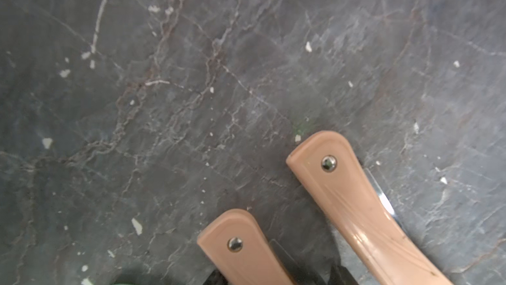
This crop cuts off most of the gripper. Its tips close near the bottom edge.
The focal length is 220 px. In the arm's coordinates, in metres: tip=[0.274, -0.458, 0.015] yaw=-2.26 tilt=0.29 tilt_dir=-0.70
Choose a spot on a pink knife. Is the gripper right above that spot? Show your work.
Pink knife: at (256, 277)
Where the gripper would land: (278, 283)
Offset right in the picture: about -0.008 m
Offset up in the picture: about 0.011 m
Picture right, in the arm's axes = (cos(yaw), sin(yaw)) = (cos(-2.26), sin(-2.26)) = (-0.636, -0.772)
Picture up, in the arm's axes = (-sin(yaw), cos(yaw)) = (0.772, -0.636)
Move = offset right * picture right + offset up * picture up = -0.008 * (-0.636, -0.772) + 0.011 * (0.772, -0.636) = (0.014, -0.001) m
New position = tip + move = (0.274, -0.458) + (0.014, -0.001) = (0.288, -0.459) m
Length of the move = sqrt(0.014^2 + (-0.001)^2) = 0.014 m
Lined up (within 0.02 m)? 0.014 < 0.02, so yes
